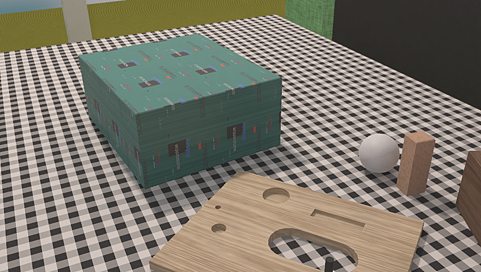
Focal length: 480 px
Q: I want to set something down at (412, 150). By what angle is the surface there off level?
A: Around 89°.
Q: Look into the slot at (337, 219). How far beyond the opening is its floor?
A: Around 4 mm.
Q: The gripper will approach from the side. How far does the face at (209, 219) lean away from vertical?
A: Around 90°.
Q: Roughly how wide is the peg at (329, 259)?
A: Around 6 mm.
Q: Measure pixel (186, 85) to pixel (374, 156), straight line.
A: Around 199 mm.
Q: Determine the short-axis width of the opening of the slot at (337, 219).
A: Around 11 mm.
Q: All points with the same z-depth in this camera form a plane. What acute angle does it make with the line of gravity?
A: Around 29°.
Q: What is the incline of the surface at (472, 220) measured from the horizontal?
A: Around 90°.
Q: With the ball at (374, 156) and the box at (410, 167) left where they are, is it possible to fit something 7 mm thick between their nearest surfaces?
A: Yes.
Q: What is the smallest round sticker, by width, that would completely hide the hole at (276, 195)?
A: Around 25 mm.
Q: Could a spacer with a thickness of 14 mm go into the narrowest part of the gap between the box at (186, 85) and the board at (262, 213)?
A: Yes.
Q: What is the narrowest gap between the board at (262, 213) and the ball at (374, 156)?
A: Around 56 mm.
